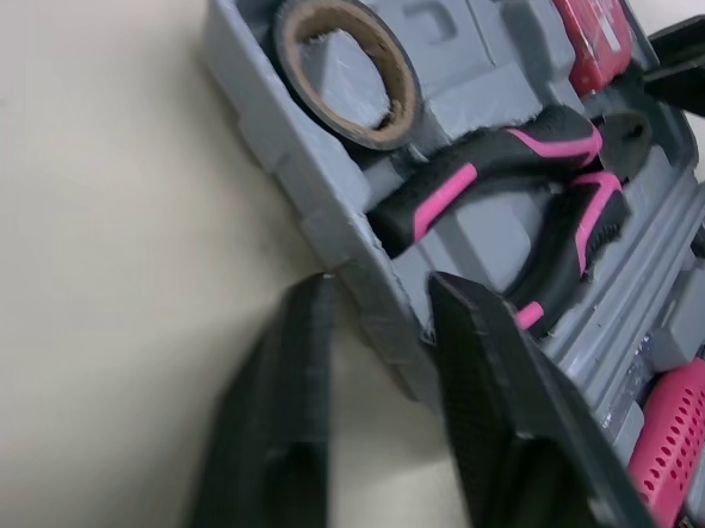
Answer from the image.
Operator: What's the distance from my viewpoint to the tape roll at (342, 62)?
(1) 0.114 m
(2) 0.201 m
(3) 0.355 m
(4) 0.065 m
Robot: 1
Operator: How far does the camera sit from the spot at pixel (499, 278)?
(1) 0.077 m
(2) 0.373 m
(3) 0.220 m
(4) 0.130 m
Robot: 4
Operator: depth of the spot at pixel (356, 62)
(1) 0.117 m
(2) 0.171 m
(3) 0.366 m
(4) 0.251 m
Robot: 1
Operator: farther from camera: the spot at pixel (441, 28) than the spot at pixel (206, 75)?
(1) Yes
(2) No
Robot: 1
